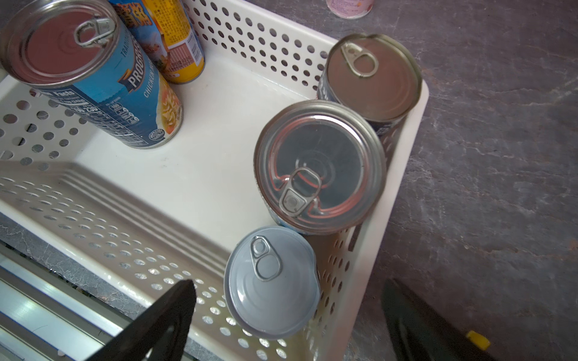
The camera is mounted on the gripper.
The real width of the silver-topped can at [320, 157] is roughly 8.4 cm.
